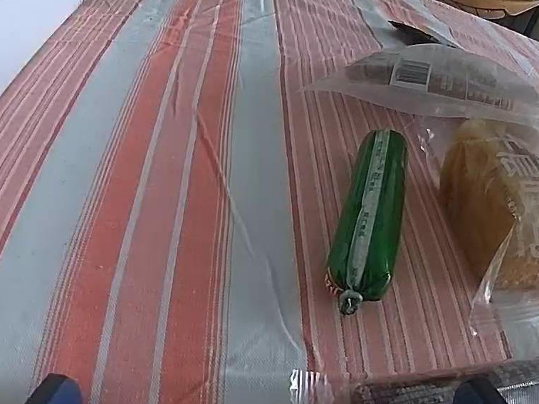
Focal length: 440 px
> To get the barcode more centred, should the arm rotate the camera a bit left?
no
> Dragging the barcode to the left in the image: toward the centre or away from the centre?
toward the centre
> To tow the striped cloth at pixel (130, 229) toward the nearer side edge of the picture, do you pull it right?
no
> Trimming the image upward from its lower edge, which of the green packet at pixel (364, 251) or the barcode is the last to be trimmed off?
the barcode
